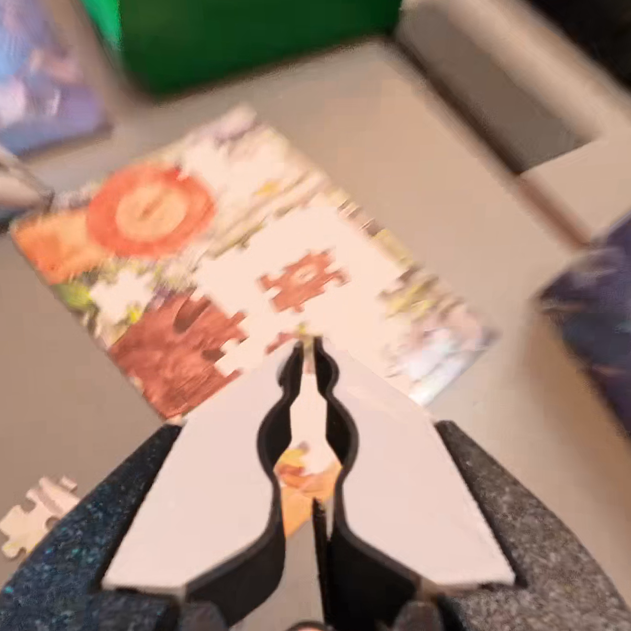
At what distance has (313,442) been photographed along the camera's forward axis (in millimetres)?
257

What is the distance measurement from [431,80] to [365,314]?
28.2cm

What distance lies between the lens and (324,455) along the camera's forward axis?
0.832 feet

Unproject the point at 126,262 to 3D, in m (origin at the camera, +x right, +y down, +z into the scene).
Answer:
(-0.139, -0.034, 0.320)

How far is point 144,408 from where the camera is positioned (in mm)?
261

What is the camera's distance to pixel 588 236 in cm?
36.9

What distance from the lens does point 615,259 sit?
0.278 meters

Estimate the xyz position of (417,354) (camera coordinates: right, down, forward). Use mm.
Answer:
(72, 32, 297)

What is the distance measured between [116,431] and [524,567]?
25.0 cm

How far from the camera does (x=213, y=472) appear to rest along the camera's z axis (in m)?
0.078

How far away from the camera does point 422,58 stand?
0.477 meters

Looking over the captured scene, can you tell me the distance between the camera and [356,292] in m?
0.321

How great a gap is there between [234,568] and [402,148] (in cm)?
40.1

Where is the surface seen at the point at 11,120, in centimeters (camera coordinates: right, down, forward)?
(-25.1, -15.2, 38.0)

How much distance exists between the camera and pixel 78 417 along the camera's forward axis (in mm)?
255
